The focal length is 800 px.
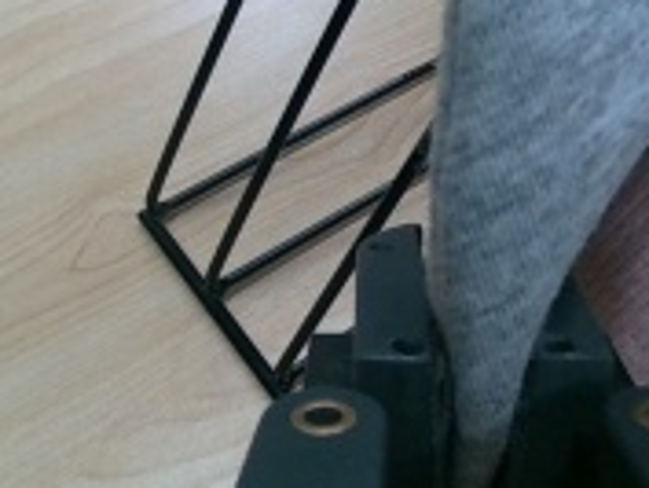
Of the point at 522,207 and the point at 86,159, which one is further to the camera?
the point at 86,159

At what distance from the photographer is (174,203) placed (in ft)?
0.743

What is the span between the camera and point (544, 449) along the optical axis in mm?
77

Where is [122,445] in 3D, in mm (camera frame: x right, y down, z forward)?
(-48, 48, 192)

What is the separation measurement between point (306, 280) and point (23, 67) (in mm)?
116

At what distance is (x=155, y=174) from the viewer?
0.215m

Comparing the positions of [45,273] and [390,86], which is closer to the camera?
[45,273]

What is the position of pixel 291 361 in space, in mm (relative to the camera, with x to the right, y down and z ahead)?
(-8, 30, 202)

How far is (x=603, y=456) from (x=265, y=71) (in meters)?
0.211

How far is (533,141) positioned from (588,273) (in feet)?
0.095

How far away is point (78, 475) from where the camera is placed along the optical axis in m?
0.187

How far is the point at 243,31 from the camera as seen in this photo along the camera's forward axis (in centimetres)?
27.0

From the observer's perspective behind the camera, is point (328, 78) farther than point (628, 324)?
Yes

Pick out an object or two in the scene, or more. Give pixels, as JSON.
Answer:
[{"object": "grey cloth", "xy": [581, 82]}]

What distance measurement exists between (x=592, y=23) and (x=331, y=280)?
0.159 meters

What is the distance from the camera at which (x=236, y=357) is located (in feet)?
0.675

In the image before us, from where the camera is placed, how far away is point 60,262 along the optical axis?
0.218 m

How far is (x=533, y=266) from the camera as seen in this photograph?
72 millimetres
